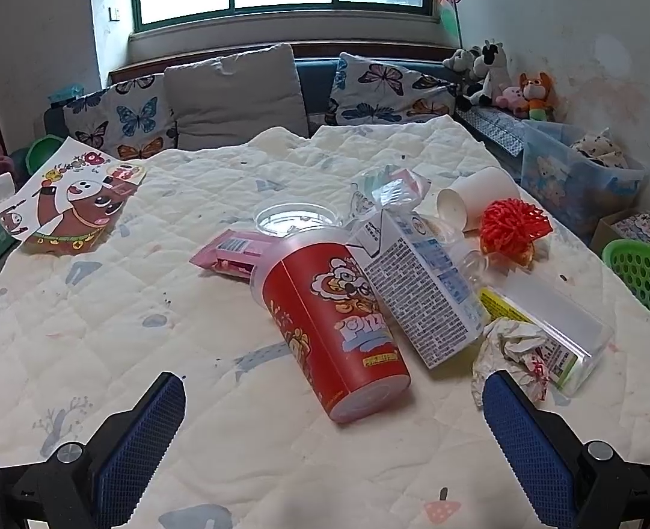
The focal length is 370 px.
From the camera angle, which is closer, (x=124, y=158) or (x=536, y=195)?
(x=536, y=195)

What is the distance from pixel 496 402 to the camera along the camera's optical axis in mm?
99

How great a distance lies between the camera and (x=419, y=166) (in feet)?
1.867

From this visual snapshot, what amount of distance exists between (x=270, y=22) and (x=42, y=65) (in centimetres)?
140.8

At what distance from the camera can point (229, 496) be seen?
188 mm

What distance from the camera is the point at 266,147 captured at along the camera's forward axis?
633 mm

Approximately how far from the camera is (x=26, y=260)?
1.269ft

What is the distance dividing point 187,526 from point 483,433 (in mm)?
199

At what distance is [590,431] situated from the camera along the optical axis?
0.660ft

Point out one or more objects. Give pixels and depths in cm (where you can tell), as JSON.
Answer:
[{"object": "red snack cup", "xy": [338, 325], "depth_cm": 21.7}, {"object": "white paper cup", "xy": [477, 196], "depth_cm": 37.9}, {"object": "quilted table", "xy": [92, 319], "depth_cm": 31.0}, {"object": "milk carton", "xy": [420, 289], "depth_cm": 23.5}, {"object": "pink packet", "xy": [233, 250], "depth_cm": 33.9}, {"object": "clear plastic bottle", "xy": [555, 325]}]

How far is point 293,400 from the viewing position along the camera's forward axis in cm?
24.6

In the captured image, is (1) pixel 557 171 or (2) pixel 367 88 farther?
(2) pixel 367 88

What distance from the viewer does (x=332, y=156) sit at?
60.8 centimetres

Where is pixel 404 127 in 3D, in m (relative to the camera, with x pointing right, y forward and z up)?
(0.158, 0.689, 0.271)

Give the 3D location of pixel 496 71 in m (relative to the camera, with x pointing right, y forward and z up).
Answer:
(0.814, 1.465, 0.925)

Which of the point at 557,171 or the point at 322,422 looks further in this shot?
the point at 557,171

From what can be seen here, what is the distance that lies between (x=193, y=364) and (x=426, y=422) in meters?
0.179

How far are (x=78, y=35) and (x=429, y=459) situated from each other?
219.4 cm
